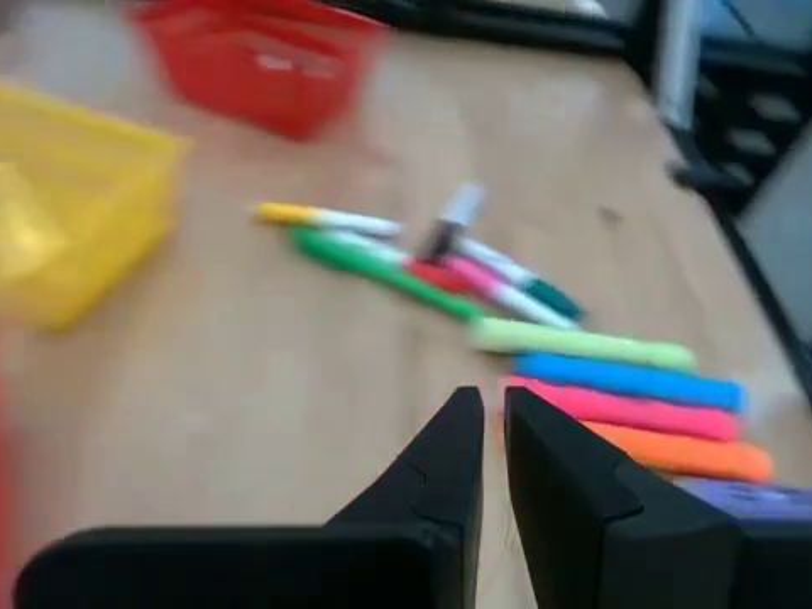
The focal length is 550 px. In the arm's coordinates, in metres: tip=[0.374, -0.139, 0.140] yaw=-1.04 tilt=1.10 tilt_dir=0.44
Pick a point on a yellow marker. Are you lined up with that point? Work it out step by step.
Yellow marker: pixel (273, 212)
Spot straight below the gripper: (396, 607)
Offset right in the image ≈ -0.090 m
Offset up in the image ≈ 0.218 m
Image right, in the arm's axes = (cos(yaw), sin(yaw)) = (cos(-1.04), sin(-1.04)) = (0.506, -0.862)
Image up, in the arm's axes = (-sin(yaw), cos(yaw)) = (0.862, 0.506)
Move = offset right × image right + offset up × image up = -0.090 × (0.506, -0.862) + 0.218 × (0.862, 0.506) = (0.142, 0.188) m
New position = tip + move = (0.374, -0.139) + (0.142, 0.188) = (0.516, 0.049) m
Distance to move = √(0.142² + 0.188²) = 0.236 m
Lined up (within 0.02 m)? 0.236 ≥ 0.02, so no
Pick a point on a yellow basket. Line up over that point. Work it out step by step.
Yellow basket: pixel (32, 178)
Spot straight below the gripper: (396, 607)
Offset right in the image ≈ -0.239 m
Offset up in the image ≈ 0.227 m
Image right, in the arm's axes = (cos(yaw), sin(yaw)) = (cos(-1.04), sin(-1.04)) = (0.506, -0.862)
Image up, in the arm's axes = (-sin(yaw), cos(yaw)) = (0.862, 0.506)
Move = offset right × image right + offset up × image up = -0.239 × (0.506, -0.862) + 0.227 × (0.862, 0.506) = (0.075, 0.321) m
New position = tip + move = (0.374, -0.139) + (0.075, 0.321) = (0.449, 0.182) m
Distance to move = √(0.075² + 0.321²) = 0.330 m
Lined up before the move (within 0.02 m)? 0.330 ≥ 0.02, so no
